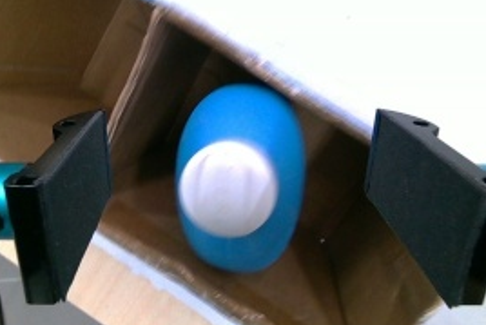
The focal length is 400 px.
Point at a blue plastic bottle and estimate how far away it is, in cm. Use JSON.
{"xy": [240, 162], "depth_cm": 12.7}
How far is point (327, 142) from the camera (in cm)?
30.8
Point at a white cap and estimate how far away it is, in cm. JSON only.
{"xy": [227, 182], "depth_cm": 12.8}
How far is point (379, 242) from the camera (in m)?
0.223
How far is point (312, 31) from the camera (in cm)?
30.1
